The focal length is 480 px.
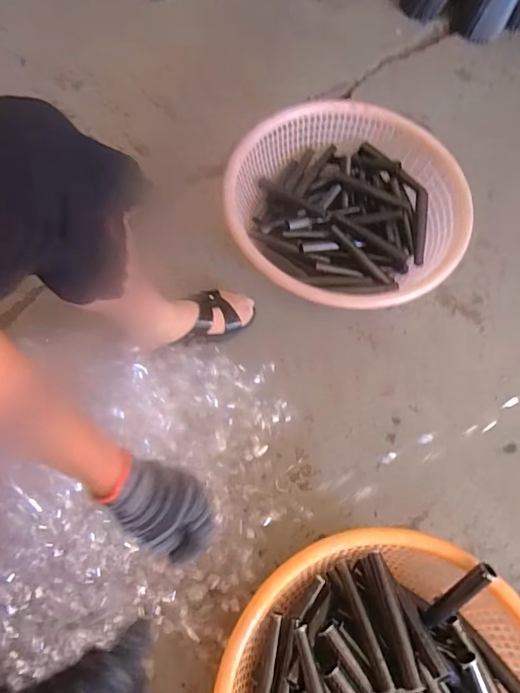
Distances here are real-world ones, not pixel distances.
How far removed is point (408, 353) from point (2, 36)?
1.082 meters

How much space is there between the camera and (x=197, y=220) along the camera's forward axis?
0.884 m

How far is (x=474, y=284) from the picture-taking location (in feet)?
2.874

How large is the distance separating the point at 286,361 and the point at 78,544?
1.373ft

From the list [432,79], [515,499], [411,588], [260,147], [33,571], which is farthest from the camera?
[432,79]

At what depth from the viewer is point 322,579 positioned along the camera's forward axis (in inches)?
25.01

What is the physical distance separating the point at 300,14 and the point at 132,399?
3.290ft

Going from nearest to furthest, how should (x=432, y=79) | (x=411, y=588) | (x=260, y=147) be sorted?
(x=411, y=588), (x=260, y=147), (x=432, y=79)

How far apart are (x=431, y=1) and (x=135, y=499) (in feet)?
4.182

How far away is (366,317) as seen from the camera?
838 millimetres

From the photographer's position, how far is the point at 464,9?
1102mm

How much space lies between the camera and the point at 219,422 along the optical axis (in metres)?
0.719

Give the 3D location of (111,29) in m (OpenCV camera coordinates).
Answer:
(-0.350, -0.750, 1.124)

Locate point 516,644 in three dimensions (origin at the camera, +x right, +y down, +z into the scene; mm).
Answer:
(320, 371, 592)

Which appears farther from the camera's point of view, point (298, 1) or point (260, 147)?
point (298, 1)

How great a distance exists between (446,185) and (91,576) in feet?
2.663

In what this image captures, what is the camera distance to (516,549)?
2.351 feet

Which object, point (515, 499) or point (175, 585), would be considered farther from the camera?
point (515, 499)

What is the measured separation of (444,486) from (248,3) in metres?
1.204

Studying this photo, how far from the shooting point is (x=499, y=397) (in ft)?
2.628

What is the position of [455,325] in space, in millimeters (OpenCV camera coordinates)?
(349, -37, 849)

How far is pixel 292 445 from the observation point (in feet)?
2.452

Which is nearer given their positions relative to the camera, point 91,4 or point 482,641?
point 482,641
